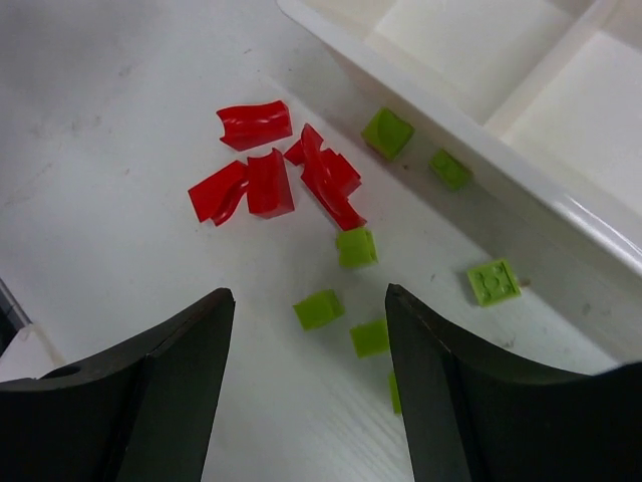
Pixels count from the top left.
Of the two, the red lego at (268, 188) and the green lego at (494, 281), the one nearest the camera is the green lego.
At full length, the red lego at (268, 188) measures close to 3.0 cm.
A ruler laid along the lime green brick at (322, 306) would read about 2.0 cm.
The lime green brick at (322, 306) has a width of 1.3 cm.
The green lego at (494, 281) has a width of 1.6 cm.
